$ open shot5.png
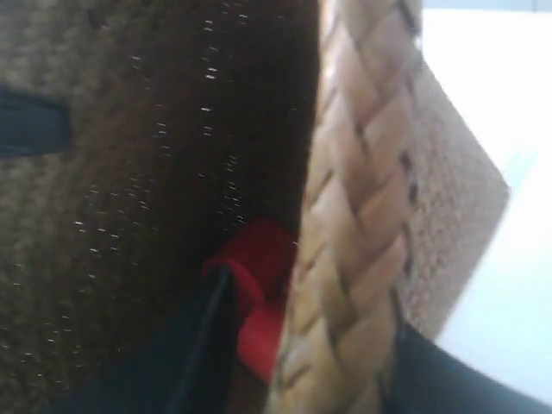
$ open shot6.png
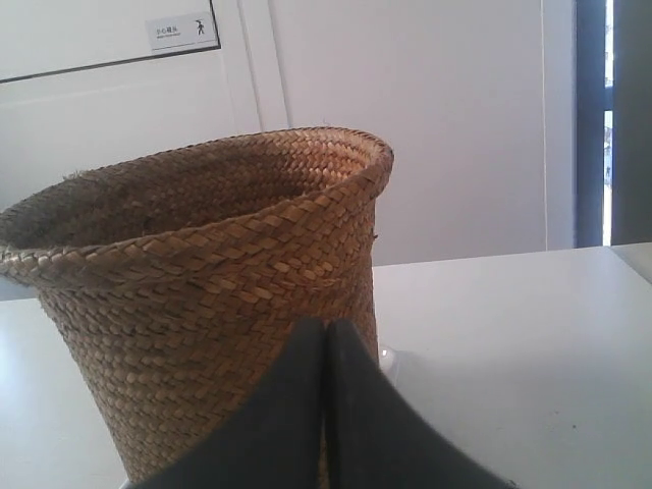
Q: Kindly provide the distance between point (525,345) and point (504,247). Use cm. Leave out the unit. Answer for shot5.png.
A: 9.8
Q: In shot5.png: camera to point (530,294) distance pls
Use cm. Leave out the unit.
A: 39.4
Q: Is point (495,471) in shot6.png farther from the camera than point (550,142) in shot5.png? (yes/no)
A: No
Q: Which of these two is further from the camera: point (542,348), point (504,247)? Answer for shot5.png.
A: point (504,247)
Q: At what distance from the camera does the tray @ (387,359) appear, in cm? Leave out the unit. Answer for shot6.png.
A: 51.3
